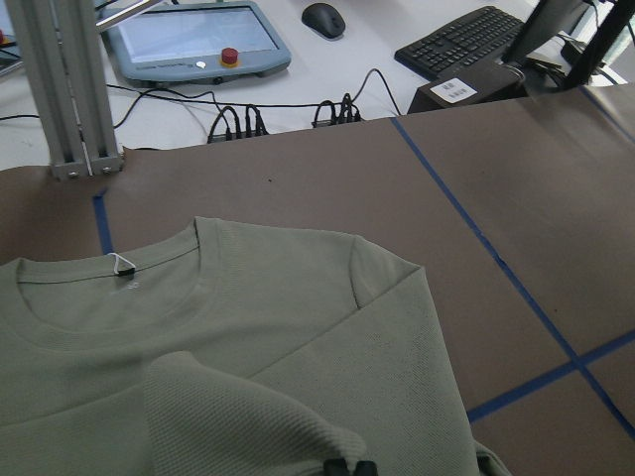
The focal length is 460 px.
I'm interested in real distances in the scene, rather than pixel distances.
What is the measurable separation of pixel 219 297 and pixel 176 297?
0.130ft

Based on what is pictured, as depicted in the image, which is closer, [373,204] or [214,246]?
[214,246]

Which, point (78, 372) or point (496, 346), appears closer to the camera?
point (78, 372)

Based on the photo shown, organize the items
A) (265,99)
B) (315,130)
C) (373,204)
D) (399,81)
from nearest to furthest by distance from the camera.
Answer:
1. (373,204)
2. (315,130)
3. (265,99)
4. (399,81)

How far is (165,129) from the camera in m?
0.721

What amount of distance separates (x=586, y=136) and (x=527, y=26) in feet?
0.646

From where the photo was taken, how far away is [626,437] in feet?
1.385

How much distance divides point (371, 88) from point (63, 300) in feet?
2.201

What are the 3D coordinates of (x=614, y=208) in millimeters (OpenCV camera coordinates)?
(407, -44, 631)

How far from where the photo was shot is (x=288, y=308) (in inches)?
17.41

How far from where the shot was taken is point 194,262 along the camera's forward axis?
0.455 m

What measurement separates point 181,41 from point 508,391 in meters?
0.767

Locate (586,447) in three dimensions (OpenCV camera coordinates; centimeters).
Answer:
(23.9, 18.5, 40.9)

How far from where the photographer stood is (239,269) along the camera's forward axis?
1.505 ft

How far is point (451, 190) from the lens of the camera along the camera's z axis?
591 millimetres

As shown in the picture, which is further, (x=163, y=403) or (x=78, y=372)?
(x=78, y=372)

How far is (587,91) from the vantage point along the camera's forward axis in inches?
32.45

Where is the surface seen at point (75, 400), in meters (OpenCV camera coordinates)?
(-0.187, 0.124, 0.356)

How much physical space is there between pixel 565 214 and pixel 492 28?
2.274ft

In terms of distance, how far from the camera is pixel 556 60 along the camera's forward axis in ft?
3.295

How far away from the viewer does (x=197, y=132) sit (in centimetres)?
73.1

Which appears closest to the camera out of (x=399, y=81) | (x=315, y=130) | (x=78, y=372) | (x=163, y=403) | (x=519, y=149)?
(x=163, y=403)

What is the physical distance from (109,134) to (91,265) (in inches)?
5.32
